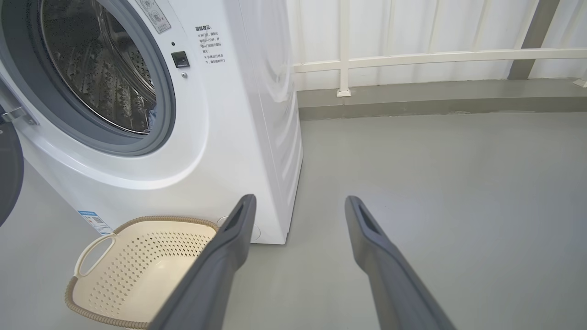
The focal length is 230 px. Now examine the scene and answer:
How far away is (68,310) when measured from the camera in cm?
48.9

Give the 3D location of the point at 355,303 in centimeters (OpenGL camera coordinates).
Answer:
(12.2, -26.8, -42.6)

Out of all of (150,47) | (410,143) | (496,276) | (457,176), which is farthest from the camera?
(410,143)

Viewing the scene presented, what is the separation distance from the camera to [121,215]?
0.56 meters

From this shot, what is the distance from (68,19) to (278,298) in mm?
731

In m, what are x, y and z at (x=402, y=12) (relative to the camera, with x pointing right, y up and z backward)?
(0.445, 0.613, -0.882)

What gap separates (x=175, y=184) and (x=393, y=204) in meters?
0.54

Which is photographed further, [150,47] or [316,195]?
[316,195]

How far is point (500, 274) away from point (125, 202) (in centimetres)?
81.8

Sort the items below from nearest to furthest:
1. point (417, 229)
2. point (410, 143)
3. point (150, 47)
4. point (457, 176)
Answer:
point (150, 47) < point (417, 229) < point (457, 176) < point (410, 143)

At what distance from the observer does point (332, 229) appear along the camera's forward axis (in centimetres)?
57.0

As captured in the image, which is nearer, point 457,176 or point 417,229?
point 417,229

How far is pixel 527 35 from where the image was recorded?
85.5 centimetres

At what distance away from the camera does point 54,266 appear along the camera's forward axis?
23.75 inches

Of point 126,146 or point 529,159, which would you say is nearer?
point 126,146

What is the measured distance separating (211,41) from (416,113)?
96.3 cm

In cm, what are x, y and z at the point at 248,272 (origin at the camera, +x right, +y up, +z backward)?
(-9.9, -24.7, -50.8)

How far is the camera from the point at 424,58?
0.95 meters

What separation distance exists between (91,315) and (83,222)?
1.630 feet

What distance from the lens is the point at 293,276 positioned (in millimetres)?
487

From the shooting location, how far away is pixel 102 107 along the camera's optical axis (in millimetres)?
517

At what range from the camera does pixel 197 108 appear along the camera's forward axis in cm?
36.1

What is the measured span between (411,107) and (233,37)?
92.1cm
